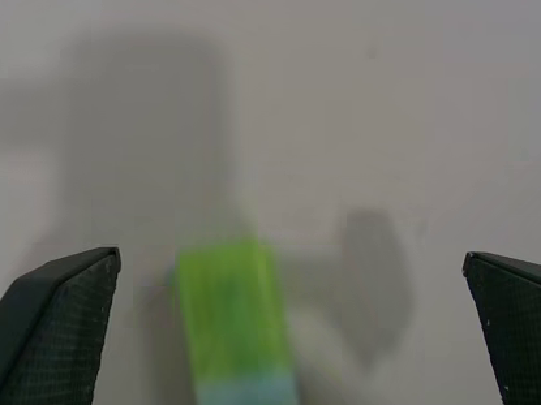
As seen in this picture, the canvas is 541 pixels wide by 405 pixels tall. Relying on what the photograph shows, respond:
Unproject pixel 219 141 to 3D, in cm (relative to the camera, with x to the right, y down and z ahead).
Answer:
(-1.4, -1.7, 14.4)

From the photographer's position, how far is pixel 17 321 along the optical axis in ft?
0.216

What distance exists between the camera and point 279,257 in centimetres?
13.8

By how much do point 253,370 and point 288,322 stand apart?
2.0cm

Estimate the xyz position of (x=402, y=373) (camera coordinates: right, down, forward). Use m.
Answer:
(0.033, 0.043, 0.128)

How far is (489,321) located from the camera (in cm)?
9.4

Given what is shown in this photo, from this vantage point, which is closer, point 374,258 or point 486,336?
point 486,336

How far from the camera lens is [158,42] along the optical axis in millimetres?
152

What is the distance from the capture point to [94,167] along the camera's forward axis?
0.463 ft

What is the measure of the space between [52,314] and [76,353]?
0.037 feet

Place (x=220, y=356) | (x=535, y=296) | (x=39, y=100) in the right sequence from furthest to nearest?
(x=39, y=100) → (x=220, y=356) → (x=535, y=296)

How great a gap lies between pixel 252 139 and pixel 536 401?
3.73 inches

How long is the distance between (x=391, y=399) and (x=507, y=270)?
0.174 ft

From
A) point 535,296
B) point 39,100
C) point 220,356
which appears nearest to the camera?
point 535,296

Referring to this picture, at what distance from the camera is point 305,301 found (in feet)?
0.445

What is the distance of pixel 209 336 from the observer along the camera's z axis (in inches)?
4.67

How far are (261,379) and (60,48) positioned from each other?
11.2 cm

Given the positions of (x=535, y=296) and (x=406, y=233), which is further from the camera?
(x=406, y=233)

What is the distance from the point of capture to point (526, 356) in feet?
0.269

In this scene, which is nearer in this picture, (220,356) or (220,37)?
(220,356)

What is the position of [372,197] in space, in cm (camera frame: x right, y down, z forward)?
(2.8, -0.1, 14.2)

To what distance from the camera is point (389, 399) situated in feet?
0.413

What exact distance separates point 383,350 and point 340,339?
1.1cm
